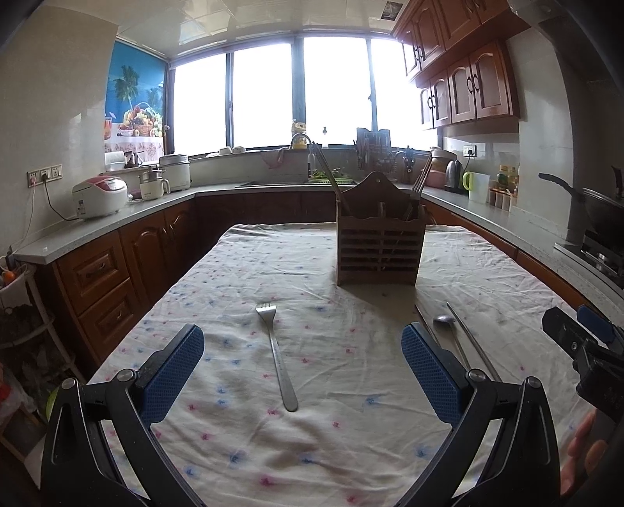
Query: Compute the depth of the steel fork at pixel (277, 353) in camera coordinates. No need to be exact.
Result: 256 mm
Query: Which is the closer of the two, the rice cooker at pixel (100, 195) or the wooden slatted utensil holder at pixel (380, 250)?
Result: The wooden slatted utensil holder
Query: Depth check: which is nearer the camera, the spoon at pixel (452, 335) or the surface at (322, 181)?
Result: The spoon at pixel (452, 335)
Query: Does the surface at (127, 280) appear closer to the camera than the flowered tablecloth at pixel (312, 449) in this picture? Return a boolean.
Result: False
Query: what is distance between the rice cooker at pixel (100, 195) and the surface at (322, 181)
No need to be exact.
Result: 1309 mm
Query: The surface at (179, 137): less than 5000 mm from camera? Return a boolean.
Result: True
Query: How far into the scene is the surface at (174, 435), counting from the camera? No need to be exact.
Result: 145 mm
